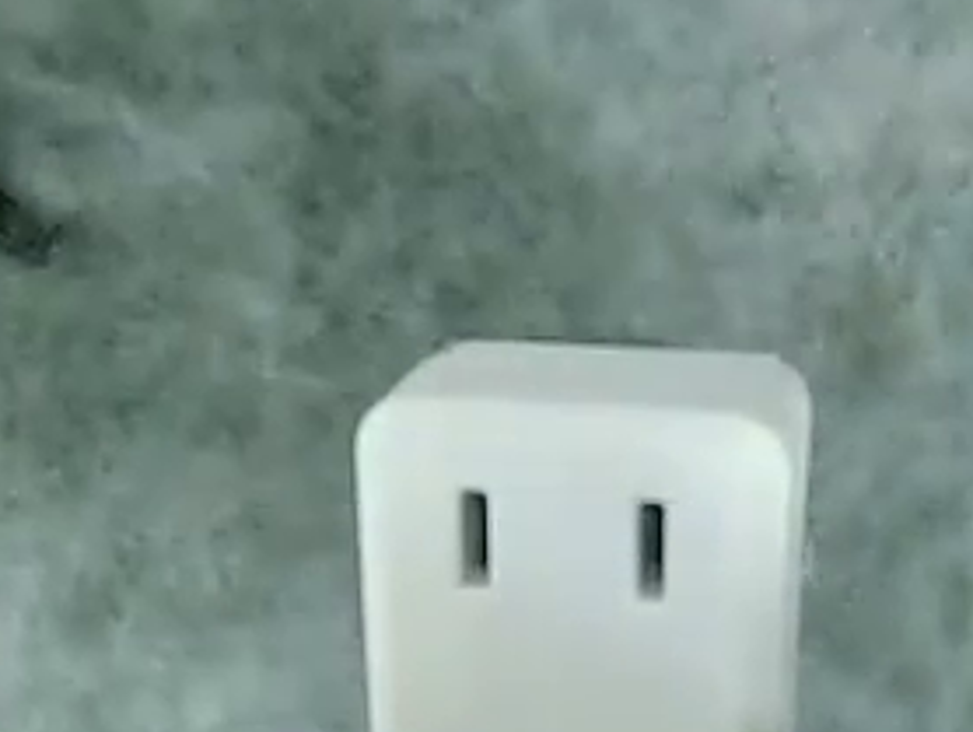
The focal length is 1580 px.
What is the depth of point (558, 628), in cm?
11.0
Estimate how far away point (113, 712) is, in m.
0.148
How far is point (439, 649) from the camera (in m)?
0.112
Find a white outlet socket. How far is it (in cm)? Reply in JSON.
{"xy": [582, 646], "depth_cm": 11.0}
